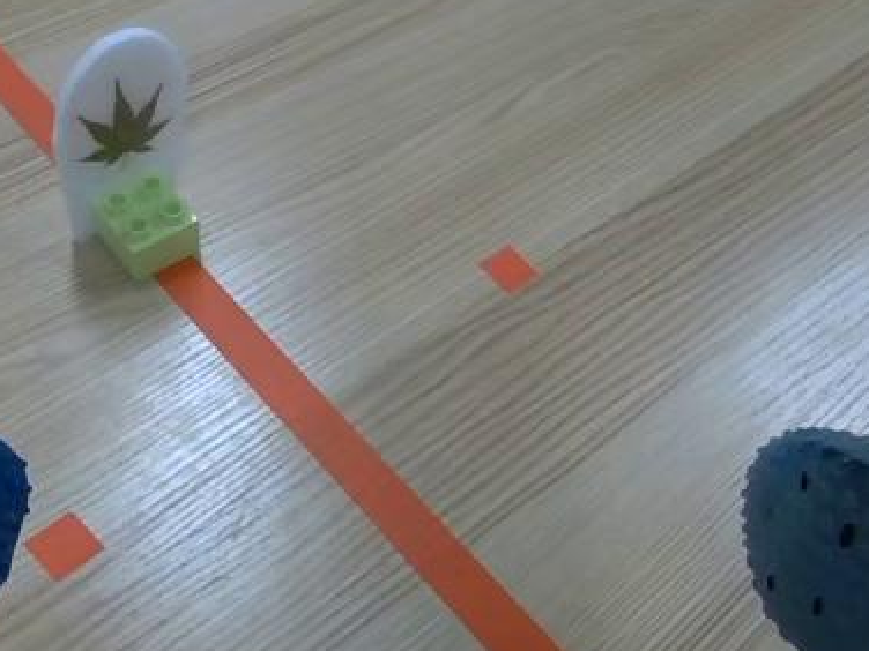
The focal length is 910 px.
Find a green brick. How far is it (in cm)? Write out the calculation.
Location: (146, 225)
Edges: (107, 244), (187, 208)
Span in pixels = √((187 − 107)² + (244 − 208)²) = 88 px
True span ≈ 3.6 cm
Distance from the camera = focal length × true span / span in pixels = 910 × 3.6 / 88 = 37.2 cm
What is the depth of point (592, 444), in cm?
34.9
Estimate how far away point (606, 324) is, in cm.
37.9
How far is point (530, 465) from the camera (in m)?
0.342
